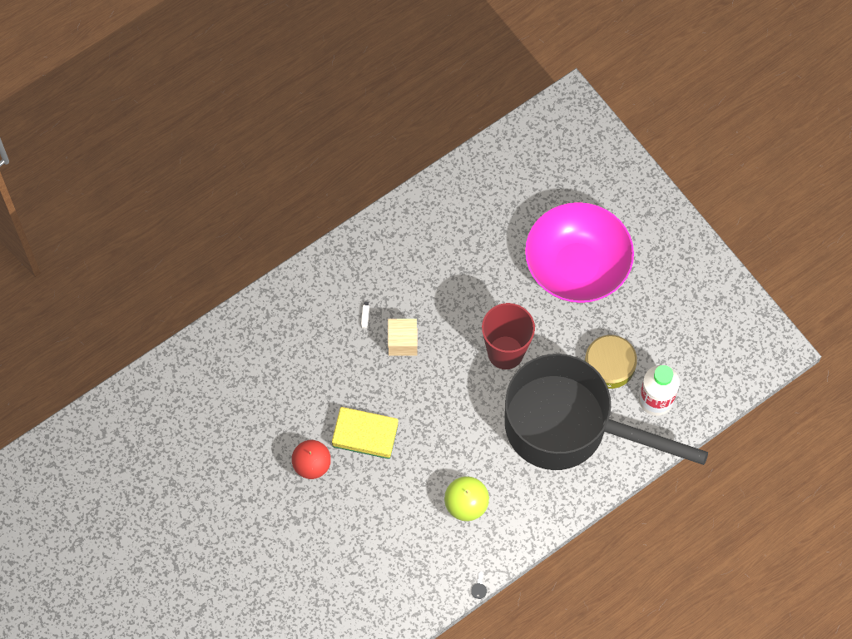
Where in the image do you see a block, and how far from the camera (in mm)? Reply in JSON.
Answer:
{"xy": [402, 337], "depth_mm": 3679}

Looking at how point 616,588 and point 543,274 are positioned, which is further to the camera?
point 616,588

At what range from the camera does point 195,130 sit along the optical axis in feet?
15.596

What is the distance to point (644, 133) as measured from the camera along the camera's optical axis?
15.608 feet

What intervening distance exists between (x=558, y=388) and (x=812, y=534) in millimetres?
974

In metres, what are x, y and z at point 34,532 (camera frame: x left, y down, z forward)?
(0.630, 0.343, 3.602)

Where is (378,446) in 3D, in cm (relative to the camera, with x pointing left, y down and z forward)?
(7.6, 20.6, 363.1)

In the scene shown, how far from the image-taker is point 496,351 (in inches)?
142.20

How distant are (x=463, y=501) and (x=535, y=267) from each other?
43.9 centimetres

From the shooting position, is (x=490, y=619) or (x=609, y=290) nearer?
(x=609, y=290)

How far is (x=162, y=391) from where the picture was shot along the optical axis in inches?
145.34

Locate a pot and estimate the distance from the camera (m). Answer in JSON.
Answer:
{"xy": [569, 415], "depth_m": 3.677}

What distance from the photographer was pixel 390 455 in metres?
3.645

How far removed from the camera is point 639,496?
4.464 metres

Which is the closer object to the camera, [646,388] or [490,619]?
[646,388]

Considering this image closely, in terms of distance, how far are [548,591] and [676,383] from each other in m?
0.912

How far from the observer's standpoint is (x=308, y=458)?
11.779 ft

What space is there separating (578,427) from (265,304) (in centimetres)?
56.3

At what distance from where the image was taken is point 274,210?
468.7 centimetres
